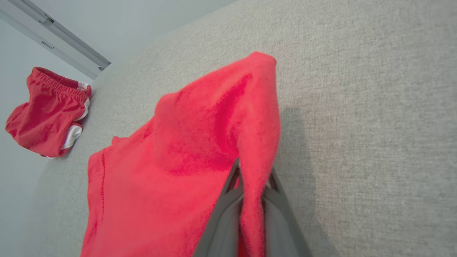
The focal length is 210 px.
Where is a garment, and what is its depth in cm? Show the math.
Location: (43, 126)
Opposite edges: (26, 102), (82, 127)
Size in pixels = √((82 - 26)² + (127 - 102)²) = 61 px
Physical size ≈ 10.4 cm
Depth = focal length · physical size / size in pixels = 210 · 10.4 / 61 = 35.8 cm
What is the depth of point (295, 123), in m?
0.16
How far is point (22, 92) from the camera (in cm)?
65.9
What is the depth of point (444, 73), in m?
0.12
